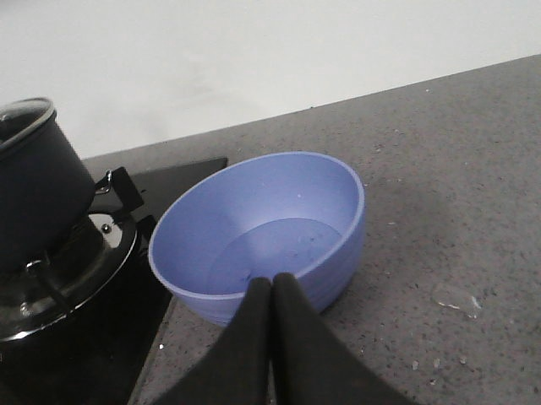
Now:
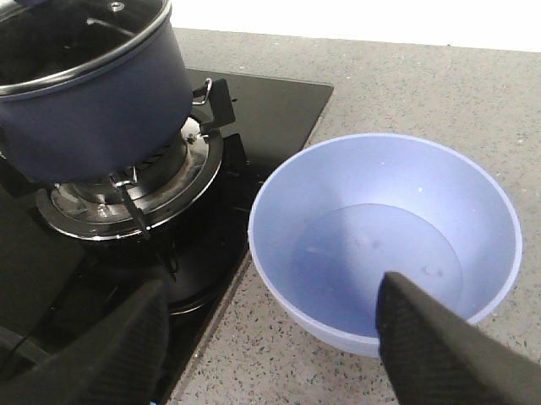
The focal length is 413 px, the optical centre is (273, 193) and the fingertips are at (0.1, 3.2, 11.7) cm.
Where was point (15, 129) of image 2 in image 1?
out of view
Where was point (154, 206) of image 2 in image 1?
[75, 289]
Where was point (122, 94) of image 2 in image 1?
[17, 183]
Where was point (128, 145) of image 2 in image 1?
[34, 228]
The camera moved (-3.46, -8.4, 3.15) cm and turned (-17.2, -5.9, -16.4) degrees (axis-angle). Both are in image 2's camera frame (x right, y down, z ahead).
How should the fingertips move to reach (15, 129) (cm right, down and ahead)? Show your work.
In image 1: out of view, so can't triangulate
Depth by eye ≈ 26.4 cm
Right of the camera ≈ -16.3 cm
Down from the camera ≈ -4.1 cm
Offset = (right, down, depth) - fingertips = (-16.3, -4.1, 26.4) - (0.1, 3.2, 11.7) = (-16.4, -7.3, 14.7) cm
Between the fingers? no
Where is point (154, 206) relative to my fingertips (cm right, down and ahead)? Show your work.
In image 1: (75, 289)
Lens distortion: small
Without the rotation = (75, 289) rotated by (17.2, 5.9, 16.4) degrees = (125, 113)
Parallax in y = 113 - 206 = -93 px
Pixels from centre = 113 - 193 = -80 px
Depth = (focal length · move down - pixels from centre · move ahead) / parallax = (413 · (-8.4) - (-80) · 3.15) / (-93) = (-3469.2 - (-252)) / (-93) = -3217.2 / (-93) = 34.6 cm
Right of the camera = (x - centre x) · depth / focal length = (154 - 273) · 34.6 / 413 = -10.0 cm
Down from the camera = (y - centre y) · depth / focal length = (206 - 193) · 34.6 / 413 = 1.1 cm
Offset = (right, down, depth) - fingertips = (-10.0, 1.1, 34.6) - (0.1, 3.2, 11.7) = (-10.1, -2.1, 22.9) cm
Between the fingers? no
